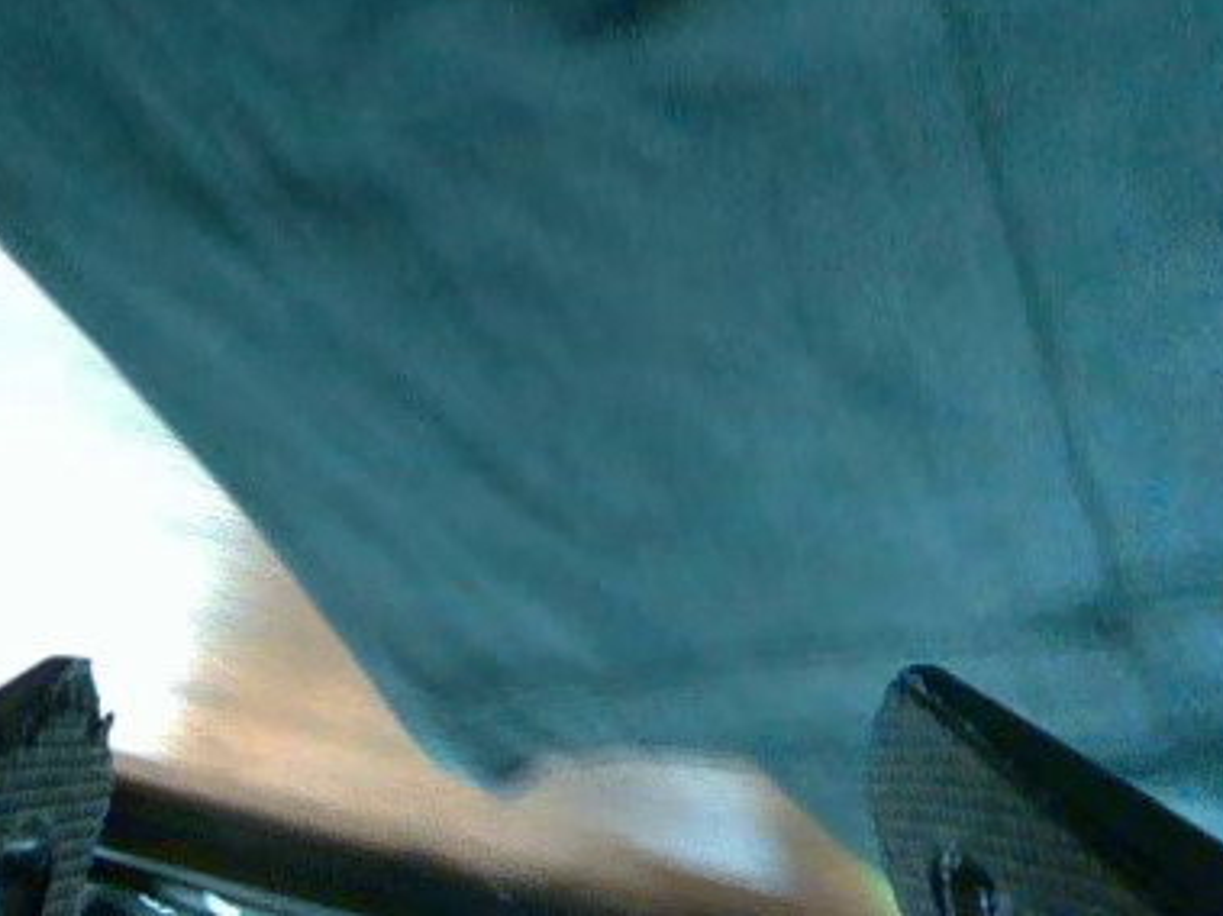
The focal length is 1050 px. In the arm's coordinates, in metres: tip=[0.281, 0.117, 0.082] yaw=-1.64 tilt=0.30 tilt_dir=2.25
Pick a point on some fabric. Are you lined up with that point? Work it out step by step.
Fabric: pixel (666, 156)
Going straight down, the gripper lands at: (622, 210)
Gap right in the image ≈ 0.006 m
Gap up in the image ≈ 0.010 m
Image right, in the arm's axes = (cos(yaw), sin(yaw)) = (cos(-1.64), sin(-1.64)) = (-0.069, -0.998)
Image up, in the arm's axes = (-sin(yaw), cos(yaw)) = (0.998, -0.069)
Move = gap right × image right + gap up × image up = 0.006 × (-0.069, -0.998) + 0.010 × (0.998, -0.069) = (0.010, -0.007) m
Target = tip + move = (0.281, 0.117) + (0.010, -0.007) = (0.291, 0.110) m
Length of the move = √(0.010² + (-0.007)²) = 0.012 m
Lined up (within 0.02 m)? 0.012 < 0.02, so yes
